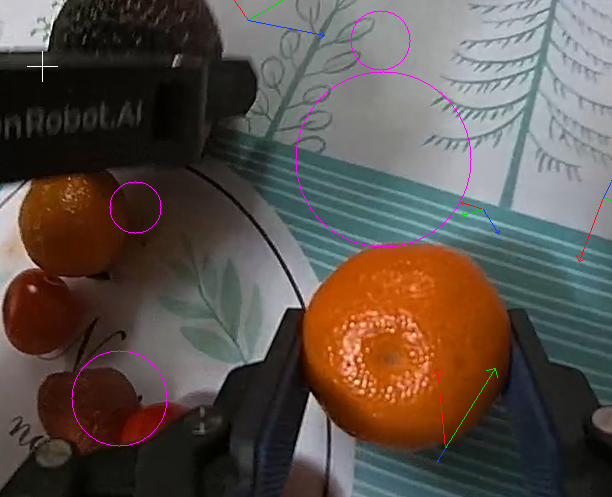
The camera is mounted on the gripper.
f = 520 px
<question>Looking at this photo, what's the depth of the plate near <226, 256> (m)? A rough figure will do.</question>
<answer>0.16</answer>
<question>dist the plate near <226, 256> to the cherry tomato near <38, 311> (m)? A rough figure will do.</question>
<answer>0.07</answer>
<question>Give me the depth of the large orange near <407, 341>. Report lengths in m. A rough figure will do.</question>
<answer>0.09</answer>
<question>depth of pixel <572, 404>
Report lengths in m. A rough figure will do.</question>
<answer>0.08</answer>
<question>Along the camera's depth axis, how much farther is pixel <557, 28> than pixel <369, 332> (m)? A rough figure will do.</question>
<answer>0.06</answer>
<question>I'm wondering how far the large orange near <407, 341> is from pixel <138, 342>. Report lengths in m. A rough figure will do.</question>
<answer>0.11</answer>
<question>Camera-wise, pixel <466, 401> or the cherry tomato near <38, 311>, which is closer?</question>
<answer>pixel <466, 401></answer>
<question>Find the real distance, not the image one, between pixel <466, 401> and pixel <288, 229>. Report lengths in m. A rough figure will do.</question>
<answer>0.08</answer>
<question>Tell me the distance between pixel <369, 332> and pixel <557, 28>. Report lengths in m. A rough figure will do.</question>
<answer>0.13</answer>
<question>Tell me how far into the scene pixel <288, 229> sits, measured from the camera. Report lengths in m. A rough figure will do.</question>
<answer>0.16</answer>
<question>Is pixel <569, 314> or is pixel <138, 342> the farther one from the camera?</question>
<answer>pixel <138, 342></answer>
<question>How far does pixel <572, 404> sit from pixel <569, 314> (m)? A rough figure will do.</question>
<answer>0.06</answer>
